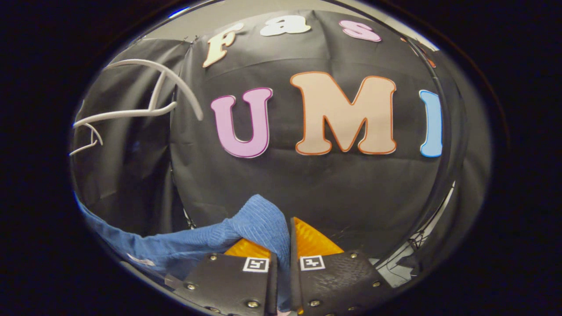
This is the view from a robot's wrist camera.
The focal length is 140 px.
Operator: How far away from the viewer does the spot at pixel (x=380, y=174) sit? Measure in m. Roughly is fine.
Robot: 0.38 m.
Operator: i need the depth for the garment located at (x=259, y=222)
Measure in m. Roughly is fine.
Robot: 0.10 m.
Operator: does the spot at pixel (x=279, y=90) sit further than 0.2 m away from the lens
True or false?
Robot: True.
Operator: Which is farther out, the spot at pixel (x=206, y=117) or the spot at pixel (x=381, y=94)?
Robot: The spot at pixel (x=206, y=117).
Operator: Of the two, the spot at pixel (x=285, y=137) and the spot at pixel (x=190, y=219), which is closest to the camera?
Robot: The spot at pixel (x=285, y=137).
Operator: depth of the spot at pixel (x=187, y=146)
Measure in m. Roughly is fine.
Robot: 0.56 m.
